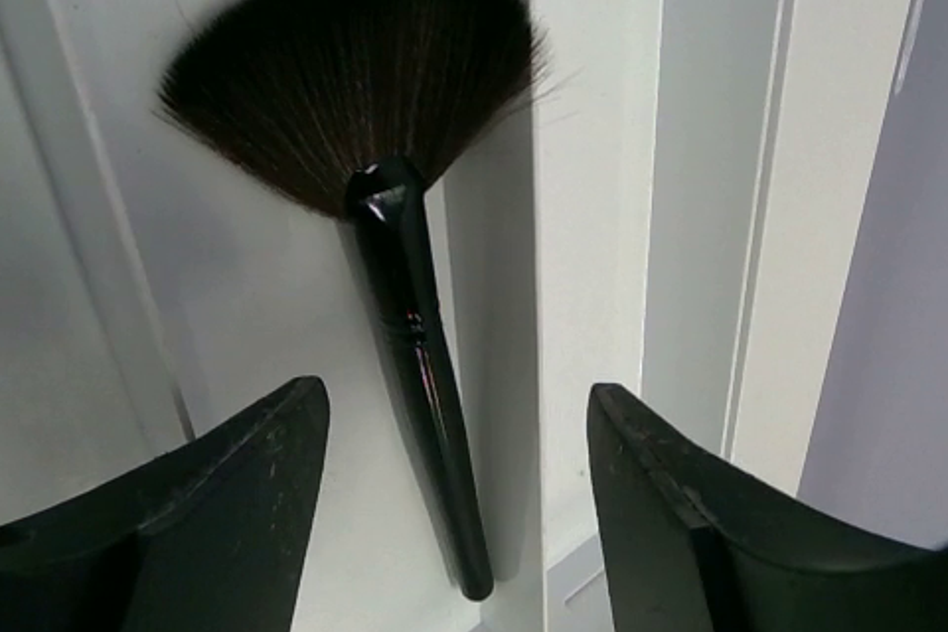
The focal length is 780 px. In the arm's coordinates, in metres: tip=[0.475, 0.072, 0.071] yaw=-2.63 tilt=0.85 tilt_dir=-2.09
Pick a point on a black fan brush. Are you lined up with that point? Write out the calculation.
Black fan brush: pixel (356, 81)
Where the gripper would land if lowered straight down: (340, 325)
Gap right in the image ≈ 0.000 m
Gap up in the image ≈ 0.056 m
Image right, in the arm's axes = (cos(yaw), sin(yaw)) = (cos(-2.63), sin(-2.63)) = (-0.872, -0.490)
Image up, in the arm's axes = (-sin(yaw), cos(yaw)) = (0.490, -0.872)
Move = gap right · image right + gap up · image up = 0.000 · (-0.872, -0.490) + 0.056 · (0.490, -0.872) = (0.027, -0.049) m
Goal = tip + move = (0.475, 0.072) + (0.027, -0.049) = (0.502, 0.023) m
Distance to move = √(0.027² + (-0.049)²) = 0.056 m
Lined up (within 0.02 m)? 0.056 ≥ 0.02, so no
